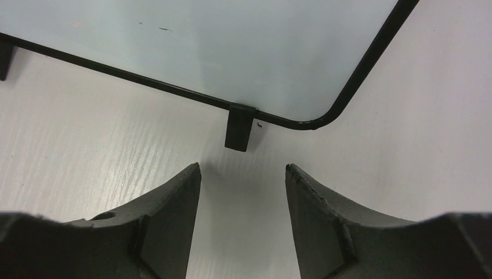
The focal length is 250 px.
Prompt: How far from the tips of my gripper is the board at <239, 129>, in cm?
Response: Approximately 2.7 centimeters.

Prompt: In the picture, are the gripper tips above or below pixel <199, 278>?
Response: Above.

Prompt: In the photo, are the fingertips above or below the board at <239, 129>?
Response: Below.

